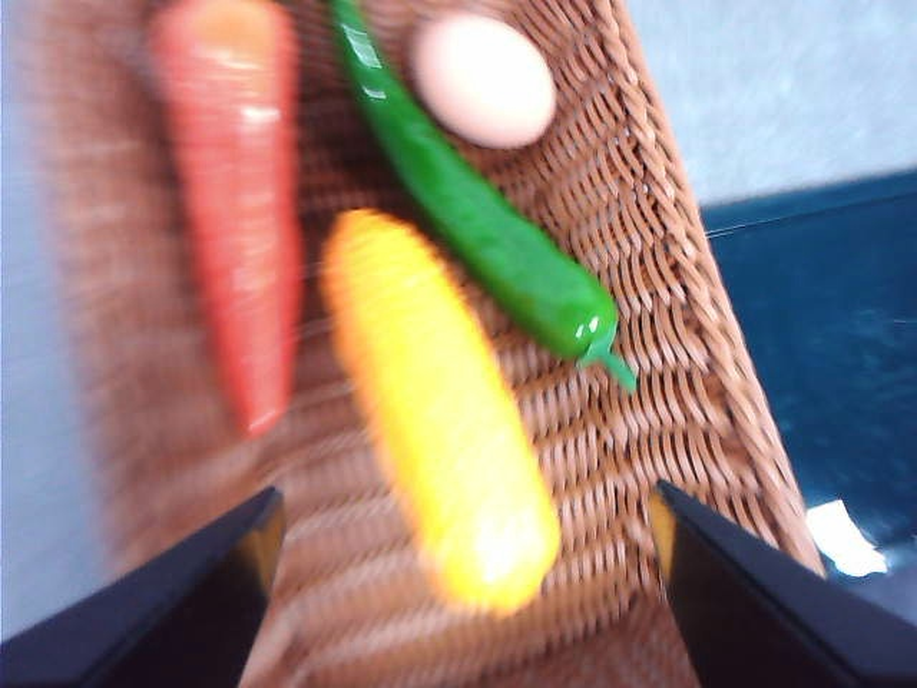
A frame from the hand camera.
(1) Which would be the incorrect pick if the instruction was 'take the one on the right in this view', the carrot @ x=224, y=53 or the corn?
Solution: the carrot
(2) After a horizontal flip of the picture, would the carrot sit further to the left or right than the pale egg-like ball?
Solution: right
